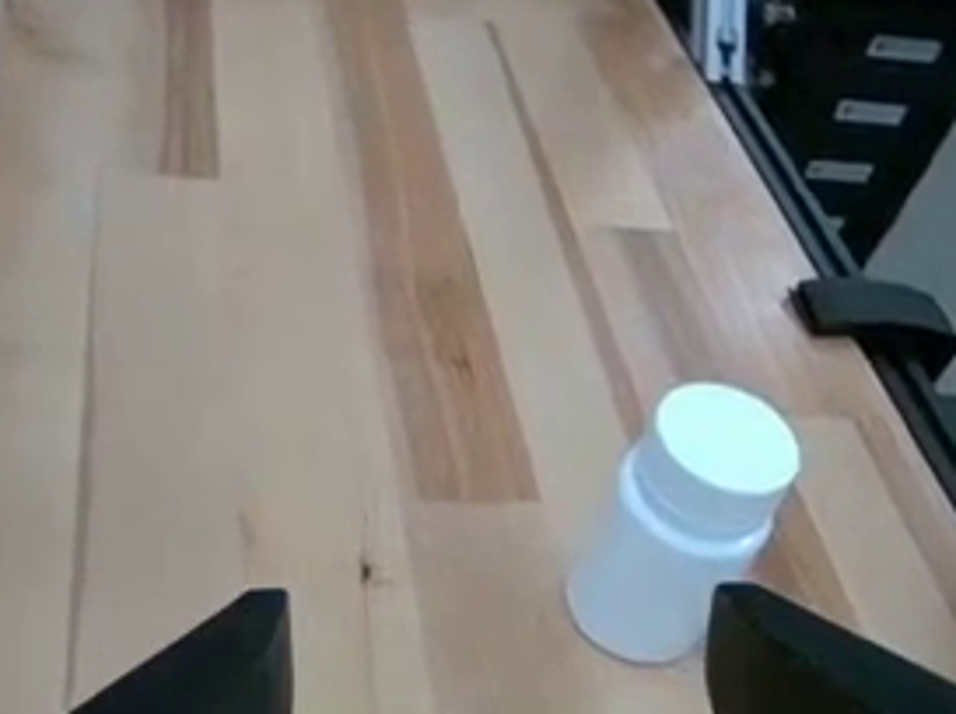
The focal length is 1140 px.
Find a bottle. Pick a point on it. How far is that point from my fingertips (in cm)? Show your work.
Where the fingertips would meet: at (516, 640), depth ≈ 11.0 cm
Bottle: at (709, 467), depth ≈ 25.9 cm
Ahead = object depth − fingertip depth = 25.9 − 11.0 = 14.9 cm
Right of the fingertips ≈ 5.8 cm
Down from the fingertips ≈ -1.3 cm
Distance = √(ahead² + right² + down²) = √(14.9² + 5.8² + (-1.3)²) = 16.0 cm
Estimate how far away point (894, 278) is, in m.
2.020
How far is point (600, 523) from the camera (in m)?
0.294
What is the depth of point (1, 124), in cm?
41.9
